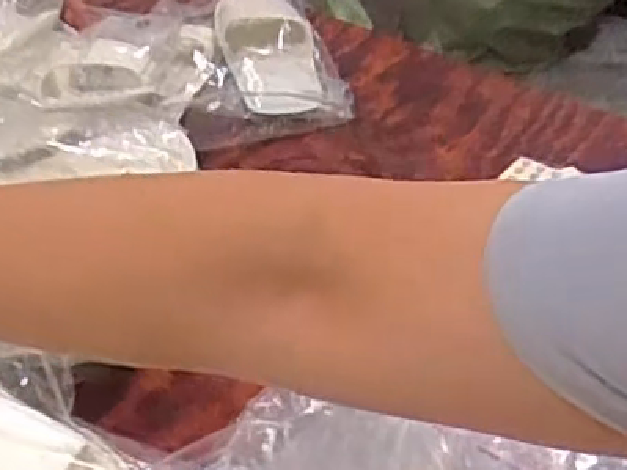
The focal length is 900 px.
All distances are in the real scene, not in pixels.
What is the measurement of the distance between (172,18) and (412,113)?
1.012 feet

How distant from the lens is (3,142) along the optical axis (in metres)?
0.597

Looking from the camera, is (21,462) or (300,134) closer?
(21,462)

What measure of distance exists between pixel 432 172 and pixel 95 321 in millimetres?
494

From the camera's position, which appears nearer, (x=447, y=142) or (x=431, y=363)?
(x=431, y=363)

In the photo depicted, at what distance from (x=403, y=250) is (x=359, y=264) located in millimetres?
16

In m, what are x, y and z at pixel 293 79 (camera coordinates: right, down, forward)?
(-0.020, -0.152, 0.871)

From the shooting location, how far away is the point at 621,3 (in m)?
2.364

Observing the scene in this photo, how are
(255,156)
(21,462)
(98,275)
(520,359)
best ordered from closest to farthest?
(520,359)
(98,275)
(21,462)
(255,156)

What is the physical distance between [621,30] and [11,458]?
7.419 feet

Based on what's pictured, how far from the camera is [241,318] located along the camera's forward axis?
34.6 cm

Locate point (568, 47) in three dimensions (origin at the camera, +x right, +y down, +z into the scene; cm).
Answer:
(66.4, -48.9, 234.8)

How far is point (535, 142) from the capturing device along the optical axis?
835 millimetres

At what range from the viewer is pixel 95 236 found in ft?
1.217

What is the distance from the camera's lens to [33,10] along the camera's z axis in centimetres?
78.9

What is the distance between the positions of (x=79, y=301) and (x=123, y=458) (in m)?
0.173

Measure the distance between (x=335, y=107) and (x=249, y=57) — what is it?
100 millimetres

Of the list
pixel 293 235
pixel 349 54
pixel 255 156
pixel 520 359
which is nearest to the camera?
pixel 520 359

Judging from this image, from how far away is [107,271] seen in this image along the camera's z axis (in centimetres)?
36.8

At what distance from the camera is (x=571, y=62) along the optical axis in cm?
237.9

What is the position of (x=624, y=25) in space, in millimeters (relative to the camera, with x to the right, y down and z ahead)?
(829, -558, 2402)

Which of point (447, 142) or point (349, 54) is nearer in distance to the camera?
point (447, 142)

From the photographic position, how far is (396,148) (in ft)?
2.619
